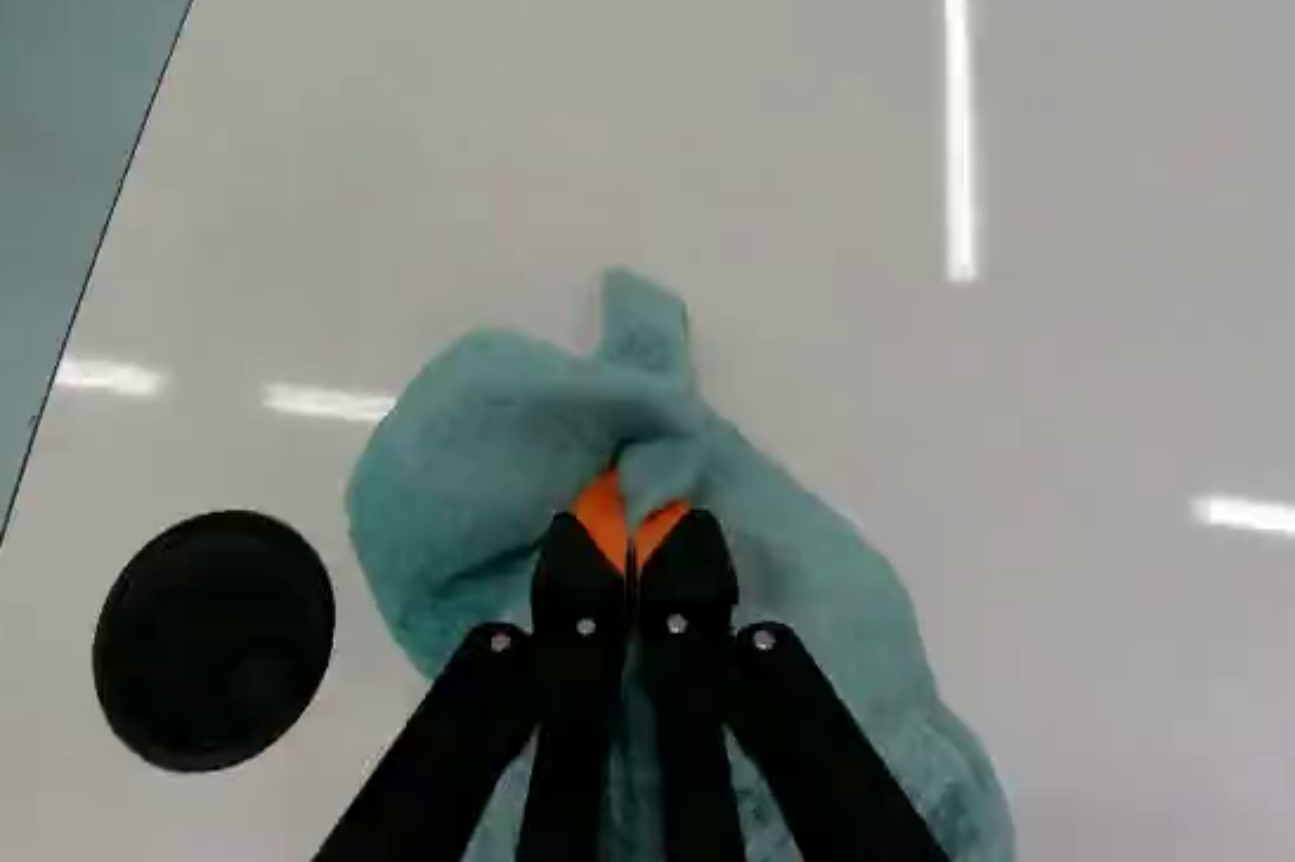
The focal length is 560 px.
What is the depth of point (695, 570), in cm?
13.4
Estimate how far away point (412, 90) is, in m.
0.263
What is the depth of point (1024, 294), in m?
0.234
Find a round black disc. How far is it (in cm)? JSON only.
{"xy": [216, 641], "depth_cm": 20.2}
